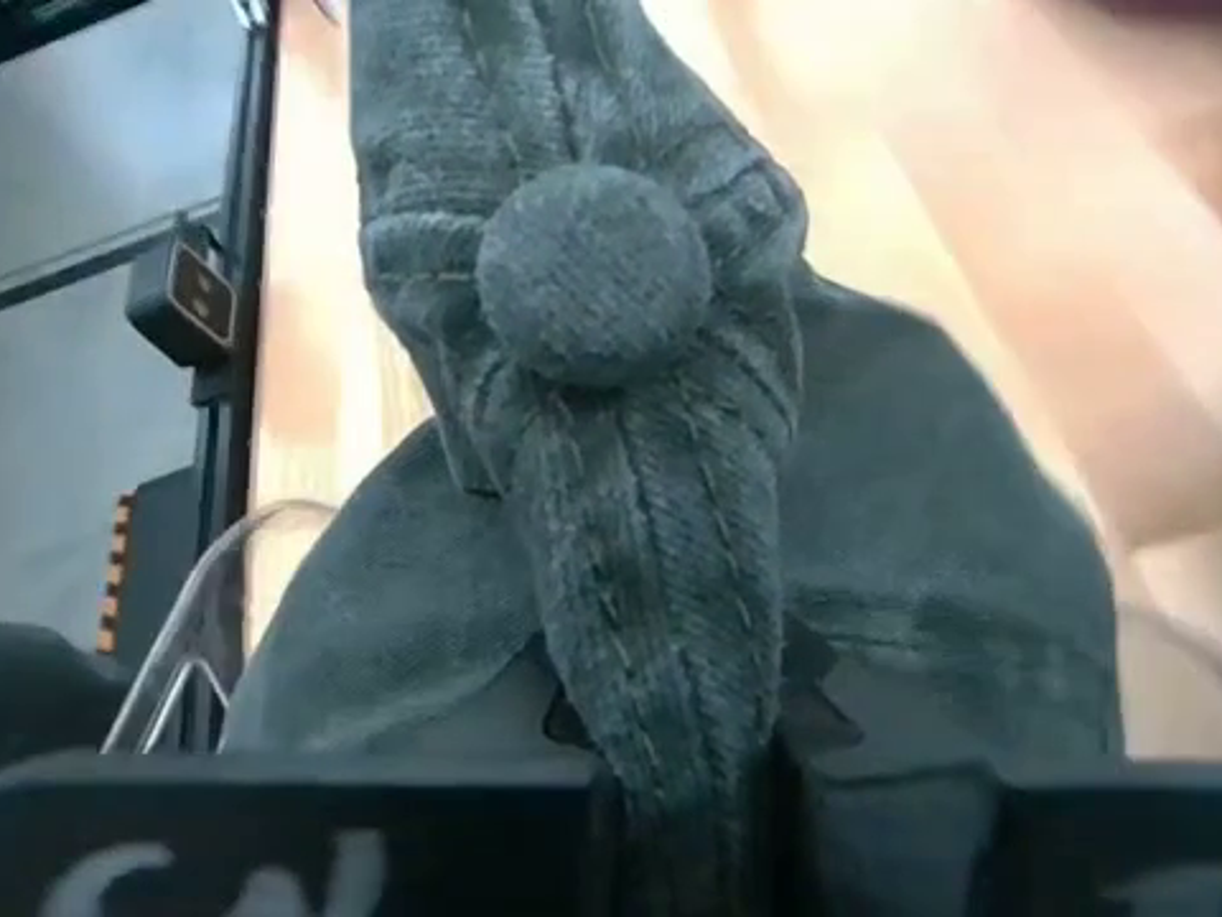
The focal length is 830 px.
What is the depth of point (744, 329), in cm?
6.5
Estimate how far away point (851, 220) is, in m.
0.378
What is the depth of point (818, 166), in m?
0.401
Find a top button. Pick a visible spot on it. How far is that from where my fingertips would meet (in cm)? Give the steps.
Where the fingertips would meet: at (664, 599), depth ≈ 10.9 cm
Top button: at (586, 243), depth ≈ 5.7 cm
Forward = object depth - fingertip depth = 5.7 - 10.9 = -5.2 cm
Right of the fingertips ≈ -1.0 cm
Down from the fingertips ≈ -3.3 cm
Distance = √(forward² + right² + down²) = √((-5.2)² + (-1.0)² + (-3.3)²) = 6.2 cm
